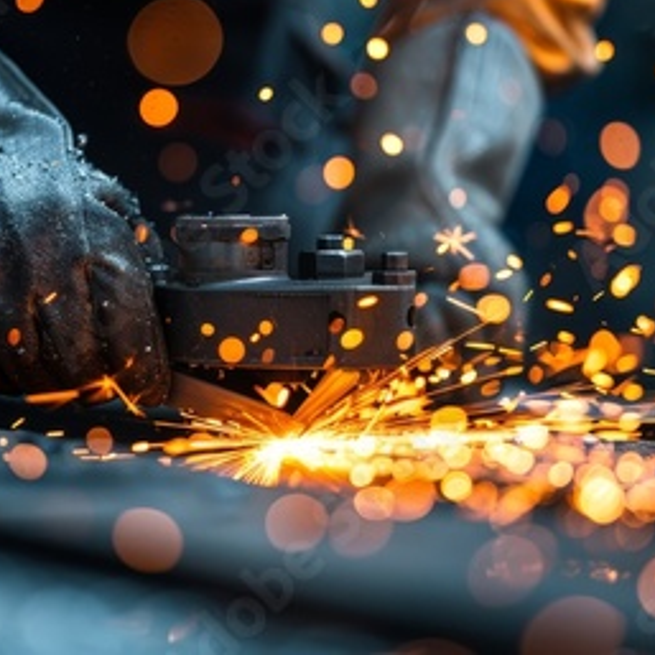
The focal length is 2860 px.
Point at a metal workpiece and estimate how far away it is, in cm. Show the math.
Position in the image: (279, 304)
Opposite edges: (156, 284), (411, 317)
Size in the image = sqrt((411 - 156)^2 + (317 - 284)^2) = 257 px
Physical size: about 13.9 cm
Distance from the camera = focal length * physical size / size in the image = 2860 * 13.9 / 257 = 154.7 cm
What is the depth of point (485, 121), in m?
2.022
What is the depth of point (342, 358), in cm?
155.2
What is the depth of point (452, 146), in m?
1.988
